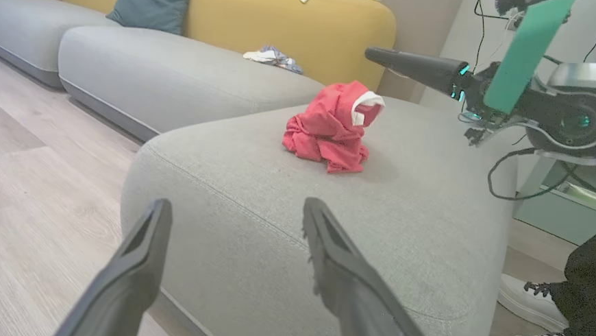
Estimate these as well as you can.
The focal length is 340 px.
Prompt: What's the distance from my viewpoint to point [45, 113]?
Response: 126.6 centimetres

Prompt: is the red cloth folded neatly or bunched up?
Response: it's bunched up in a loose heap.

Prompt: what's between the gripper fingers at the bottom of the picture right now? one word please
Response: nothing

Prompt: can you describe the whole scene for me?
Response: a grey sofa with a yellow backrest stands on a light wood-look floor, with some crumpled fabric lying on it. a dark robot arm with a green panel reaches in from the right, and part of someone's shoe shows in the lower right corner. two dark gripper fingers stick up at the bottom of the view.

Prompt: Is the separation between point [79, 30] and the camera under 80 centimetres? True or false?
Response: false

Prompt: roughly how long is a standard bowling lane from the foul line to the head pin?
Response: it's about 18.3 metres, or 60 feet.

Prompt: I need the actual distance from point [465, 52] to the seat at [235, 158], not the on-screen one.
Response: 139.4 centimetres

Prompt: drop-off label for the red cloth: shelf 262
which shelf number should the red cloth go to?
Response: shelf 262

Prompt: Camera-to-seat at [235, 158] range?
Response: 50.8 centimetres

